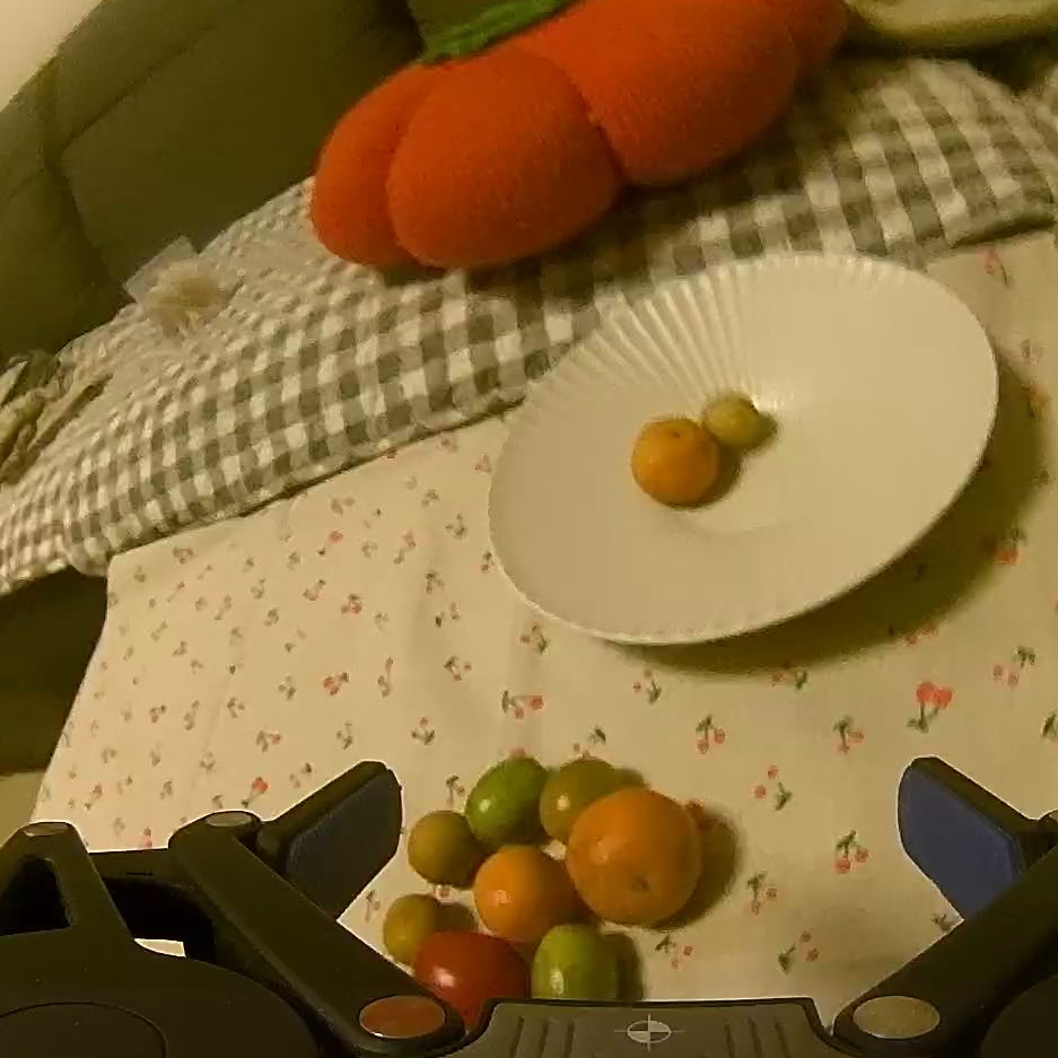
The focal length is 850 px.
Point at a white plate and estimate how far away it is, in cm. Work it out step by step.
Position in the image: (873, 370)
Endpoints: (491, 536), (993, 357)
Size in the image = sqrt((993 - 491)^2 + (536 - 357)^2) = 533 px
Real size: about 20.9 cm
Depth = focal length * real size / size in the image = 850 * 20.9 / 533 = 33.3 cm
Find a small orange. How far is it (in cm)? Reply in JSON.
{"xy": [522, 885], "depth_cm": 24.8}
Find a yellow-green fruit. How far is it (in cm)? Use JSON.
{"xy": [439, 850], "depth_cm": 27.9}
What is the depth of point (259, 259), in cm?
72.3
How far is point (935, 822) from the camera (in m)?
0.112
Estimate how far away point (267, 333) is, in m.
0.525
